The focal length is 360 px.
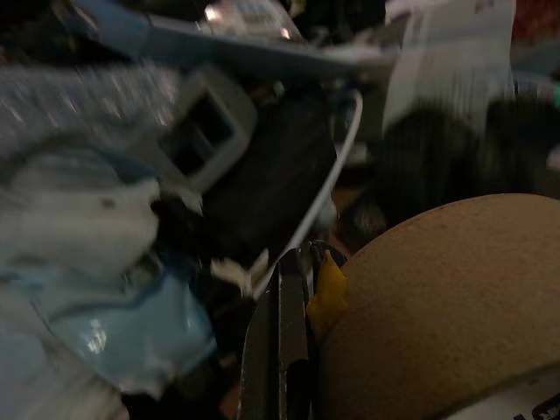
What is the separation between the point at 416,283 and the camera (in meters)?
0.063

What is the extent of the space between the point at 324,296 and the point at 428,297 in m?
0.021

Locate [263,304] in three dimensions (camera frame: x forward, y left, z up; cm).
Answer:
(7.9, 0.4, -2.2)

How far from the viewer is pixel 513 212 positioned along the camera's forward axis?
6.6cm

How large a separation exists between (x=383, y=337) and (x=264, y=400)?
0.94 inches

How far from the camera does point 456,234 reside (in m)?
0.066

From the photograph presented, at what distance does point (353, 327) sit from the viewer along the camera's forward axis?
66mm

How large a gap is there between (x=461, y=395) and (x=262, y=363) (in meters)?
0.034

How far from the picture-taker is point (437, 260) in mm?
64

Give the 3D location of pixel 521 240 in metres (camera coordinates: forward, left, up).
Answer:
(0.061, -0.042, -0.006)

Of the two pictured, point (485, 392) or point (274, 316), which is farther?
point (274, 316)

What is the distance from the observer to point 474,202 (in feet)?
0.232

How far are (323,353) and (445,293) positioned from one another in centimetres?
2.6

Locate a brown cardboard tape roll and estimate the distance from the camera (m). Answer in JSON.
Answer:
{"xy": [437, 306], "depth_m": 0.059}

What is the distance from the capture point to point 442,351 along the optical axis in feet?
0.183

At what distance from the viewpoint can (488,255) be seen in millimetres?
61
